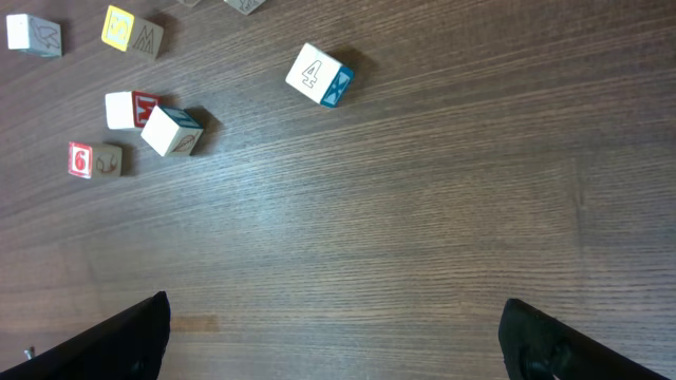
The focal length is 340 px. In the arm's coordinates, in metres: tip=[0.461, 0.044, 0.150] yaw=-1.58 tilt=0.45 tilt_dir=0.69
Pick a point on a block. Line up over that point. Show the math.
Block: pixel (320, 77)
Where the gripper would land: (402, 218)
Offset right in the image: about -0.052 m
Offset up in the image: about 0.097 m
Image right, in the arm's axes = (cos(yaw), sin(yaw)) = (cos(-1.58), sin(-1.58)) = (-0.009, -1.000)
Image up, in the arm's axes = (-sin(yaw), cos(yaw)) = (1.000, -0.009)
Move = offset right * image right + offset up * image up = -0.052 * (-0.009, -1.000) + 0.097 * (1.000, -0.009) = (0.097, 0.051) m
Target = tip + move = (0.461, 0.044) + (0.097, 0.051) = (0.558, 0.095) m
Length of the move = sqrt(0.097^2 + 0.051^2) = 0.110 m
Lined up to begin with (within 0.02 m)? 0.110 >= 0.02, so no
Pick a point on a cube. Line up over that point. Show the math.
Cube: pixel (172, 131)
Where the gripper would land: (402, 218)
Offset right in the image: about -0.177 m
Offset up in the image: about 0.064 m
Image right, in the arm's axes = (cos(yaw), sin(yaw)) = (cos(-1.58), sin(-1.58)) = (-0.009, -1.000)
Image up, in the arm's axes = (-sin(yaw), cos(yaw)) = (1.000, -0.009)
Move = offset right * image right + offset up * image up = -0.177 * (-0.009, -1.000) + 0.064 * (1.000, -0.009) = (0.066, 0.176) m
Target = tip + move = (0.461, 0.044) + (0.066, 0.176) = (0.527, 0.220) m
Length of the move = sqrt(0.066^2 + 0.176^2) = 0.188 m
Lined up to begin with (within 0.02 m)? 0.188 >= 0.02, so no
